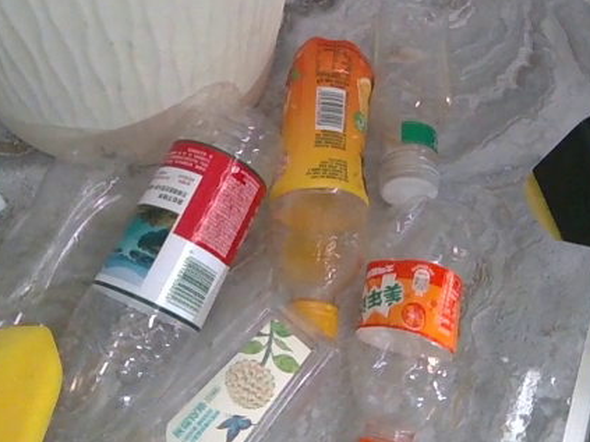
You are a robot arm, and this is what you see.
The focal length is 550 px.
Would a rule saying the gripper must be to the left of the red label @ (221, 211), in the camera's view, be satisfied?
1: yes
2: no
2
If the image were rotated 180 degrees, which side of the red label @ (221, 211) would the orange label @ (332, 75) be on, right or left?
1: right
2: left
2
